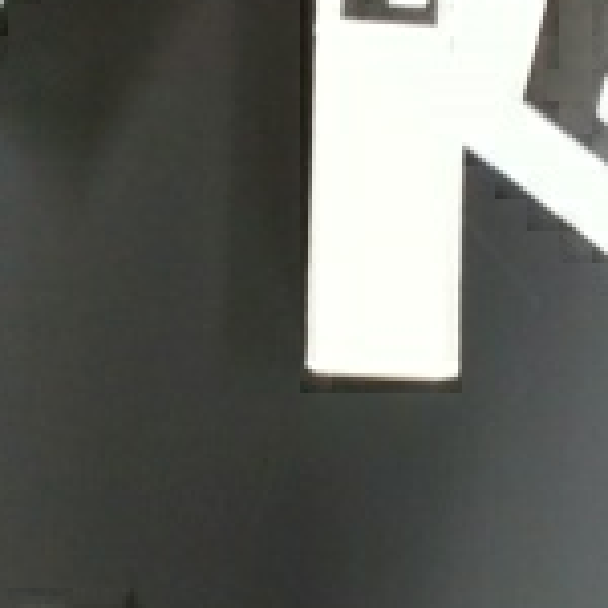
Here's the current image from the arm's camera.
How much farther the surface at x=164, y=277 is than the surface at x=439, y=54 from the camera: 31 millimeters.
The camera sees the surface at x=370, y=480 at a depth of 152 millimeters.
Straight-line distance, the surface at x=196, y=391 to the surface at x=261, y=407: 16 millimeters.
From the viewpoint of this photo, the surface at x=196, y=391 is 156 millimeters away.
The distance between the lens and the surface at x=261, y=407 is 155 millimeters.
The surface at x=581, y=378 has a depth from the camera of 150 millimeters.
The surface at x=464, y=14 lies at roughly 155 millimeters from the camera.
